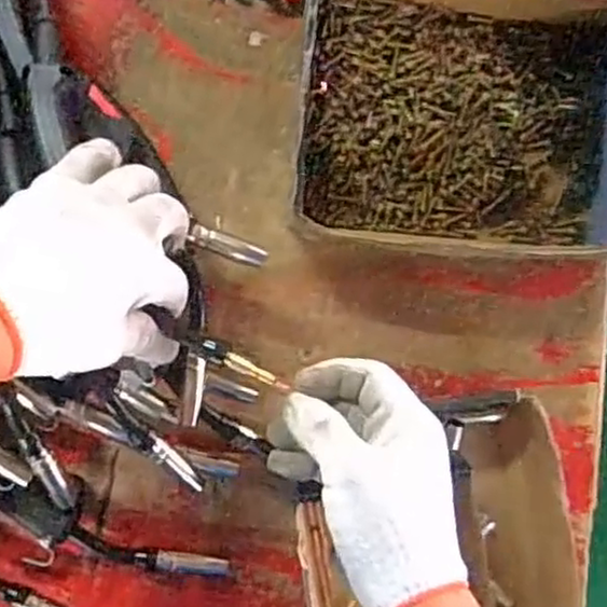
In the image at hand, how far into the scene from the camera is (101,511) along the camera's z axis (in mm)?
596

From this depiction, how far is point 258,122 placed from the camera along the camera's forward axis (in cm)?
60.7

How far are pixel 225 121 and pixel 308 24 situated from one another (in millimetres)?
109

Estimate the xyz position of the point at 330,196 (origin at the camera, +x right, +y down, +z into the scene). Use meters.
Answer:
(0.021, -0.081, 0.588)

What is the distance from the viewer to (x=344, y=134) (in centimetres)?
57.8

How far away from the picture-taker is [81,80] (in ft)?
1.745

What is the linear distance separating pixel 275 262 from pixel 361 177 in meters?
0.092

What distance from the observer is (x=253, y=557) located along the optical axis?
2.002 ft

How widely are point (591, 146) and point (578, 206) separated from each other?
48mm

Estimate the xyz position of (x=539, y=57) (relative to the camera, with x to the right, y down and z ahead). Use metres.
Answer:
(0.183, -0.191, 0.597)

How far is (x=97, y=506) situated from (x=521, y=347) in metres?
0.350

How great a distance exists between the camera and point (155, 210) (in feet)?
1.489

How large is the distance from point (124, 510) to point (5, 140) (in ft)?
0.931

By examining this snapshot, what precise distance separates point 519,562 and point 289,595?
7.14 inches

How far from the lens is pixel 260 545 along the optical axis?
0.609 metres

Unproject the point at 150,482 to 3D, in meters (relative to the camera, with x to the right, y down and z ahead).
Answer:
(-0.116, 0.136, 0.600)

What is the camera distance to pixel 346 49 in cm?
57.2

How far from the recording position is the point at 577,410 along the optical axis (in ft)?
2.023
